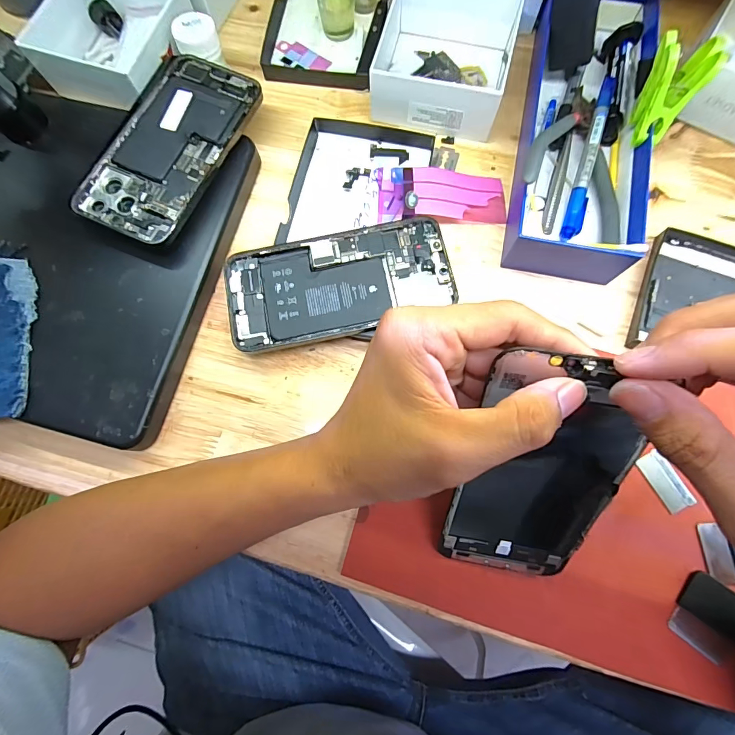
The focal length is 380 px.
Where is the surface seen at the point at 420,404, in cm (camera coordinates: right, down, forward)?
(2.1, 1.5, 15.0)

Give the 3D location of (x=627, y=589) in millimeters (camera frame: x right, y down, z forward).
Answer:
(162, 138, 239)

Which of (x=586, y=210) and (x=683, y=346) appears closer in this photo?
(x=683, y=346)

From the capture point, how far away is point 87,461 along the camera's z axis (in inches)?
10.78

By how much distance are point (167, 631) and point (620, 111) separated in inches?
23.18

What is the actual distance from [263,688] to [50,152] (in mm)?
501

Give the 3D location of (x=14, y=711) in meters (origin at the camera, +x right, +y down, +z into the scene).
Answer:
(-0.161, 0.157, 0.175)

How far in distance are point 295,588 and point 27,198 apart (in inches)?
16.13

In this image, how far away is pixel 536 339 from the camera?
15.5 centimetres

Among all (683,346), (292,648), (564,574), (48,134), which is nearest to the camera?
(683,346)

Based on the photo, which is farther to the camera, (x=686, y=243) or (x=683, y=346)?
(x=686, y=243)

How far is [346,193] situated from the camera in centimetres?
31.4

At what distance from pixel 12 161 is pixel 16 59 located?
89 mm

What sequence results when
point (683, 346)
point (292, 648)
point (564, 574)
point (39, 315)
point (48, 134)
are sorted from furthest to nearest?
point (292, 648)
point (48, 134)
point (39, 315)
point (564, 574)
point (683, 346)

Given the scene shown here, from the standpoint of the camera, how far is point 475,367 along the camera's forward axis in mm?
173

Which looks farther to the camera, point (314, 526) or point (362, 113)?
point (362, 113)

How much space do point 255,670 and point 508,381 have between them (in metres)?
0.37

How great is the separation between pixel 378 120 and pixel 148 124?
0.18 meters

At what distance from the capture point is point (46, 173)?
307 mm

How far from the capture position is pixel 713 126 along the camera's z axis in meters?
0.30

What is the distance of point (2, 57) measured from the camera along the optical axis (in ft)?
1.02

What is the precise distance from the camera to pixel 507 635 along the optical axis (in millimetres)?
242

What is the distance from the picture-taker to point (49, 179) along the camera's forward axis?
0.31 metres
